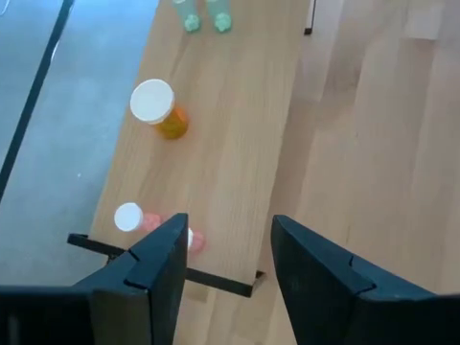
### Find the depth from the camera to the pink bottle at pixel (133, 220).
about 28.4 cm

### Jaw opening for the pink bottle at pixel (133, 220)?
about 2.3 cm

